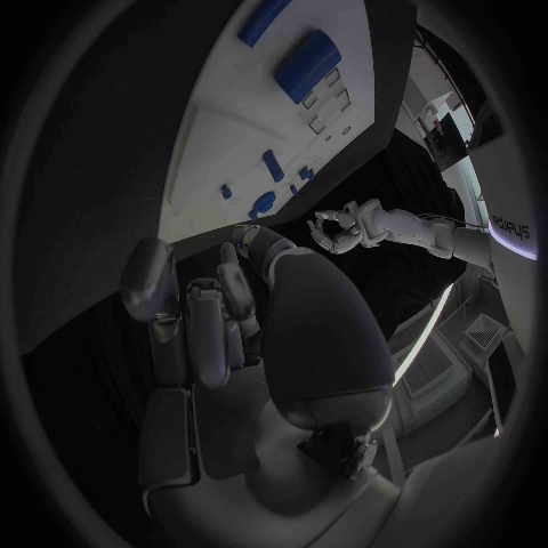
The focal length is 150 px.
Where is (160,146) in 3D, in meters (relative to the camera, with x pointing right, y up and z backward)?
(-0.107, 0.099, -0.108)

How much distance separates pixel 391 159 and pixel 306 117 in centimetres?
140.8

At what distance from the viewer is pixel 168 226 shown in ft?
0.690

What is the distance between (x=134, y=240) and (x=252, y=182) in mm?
206

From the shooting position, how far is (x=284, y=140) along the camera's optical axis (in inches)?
7.90

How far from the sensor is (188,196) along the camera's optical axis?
6.66 inches

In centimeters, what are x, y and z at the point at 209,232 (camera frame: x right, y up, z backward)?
(-14.1, 7.7, -33.9)

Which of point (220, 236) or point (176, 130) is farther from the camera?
point (220, 236)

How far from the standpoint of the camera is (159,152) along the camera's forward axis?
11.2cm

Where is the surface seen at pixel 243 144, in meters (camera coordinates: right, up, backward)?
(-0.030, 0.120, -0.154)

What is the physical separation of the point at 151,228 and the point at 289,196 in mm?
372

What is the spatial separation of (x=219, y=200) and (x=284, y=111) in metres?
0.140

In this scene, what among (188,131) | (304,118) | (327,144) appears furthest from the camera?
(327,144)

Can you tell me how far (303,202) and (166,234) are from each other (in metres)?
0.522

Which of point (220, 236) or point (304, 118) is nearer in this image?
point (304, 118)

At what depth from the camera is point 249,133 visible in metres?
0.144

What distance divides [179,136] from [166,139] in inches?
0.57

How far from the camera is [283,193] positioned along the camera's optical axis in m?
0.398

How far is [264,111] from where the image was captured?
139mm

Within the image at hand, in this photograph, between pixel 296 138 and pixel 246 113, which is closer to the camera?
pixel 246 113

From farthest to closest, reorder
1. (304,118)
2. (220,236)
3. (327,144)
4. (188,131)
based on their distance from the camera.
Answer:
1. (220,236)
2. (327,144)
3. (304,118)
4. (188,131)

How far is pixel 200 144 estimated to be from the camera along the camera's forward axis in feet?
0.389

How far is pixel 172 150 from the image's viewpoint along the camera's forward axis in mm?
121
